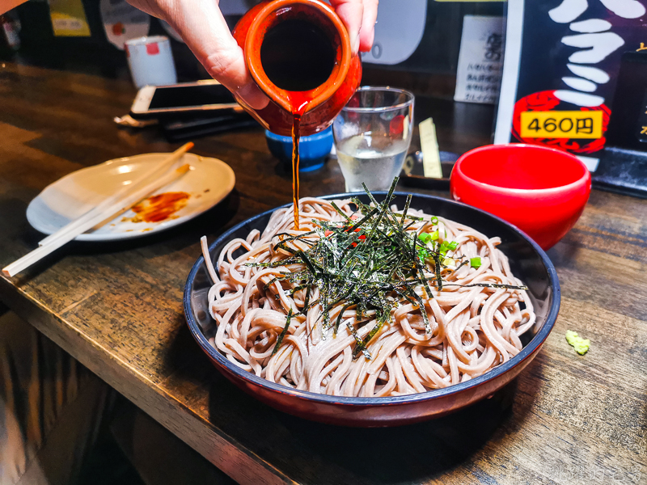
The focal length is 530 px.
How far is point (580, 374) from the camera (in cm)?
30.1
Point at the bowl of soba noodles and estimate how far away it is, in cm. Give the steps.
Location: (372, 307)
Opposite edges: (184, 310), (556, 304)
Size in the image = sqrt((556 - 184)**2 + (310 - 304)**2) = 372 px
Physical size ~ 21.3 cm
Depth = focal length * physical size / size in the image = 530 * 21.3 / 372 = 30.3 cm
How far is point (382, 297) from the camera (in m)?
0.30
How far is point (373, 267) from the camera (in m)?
0.31
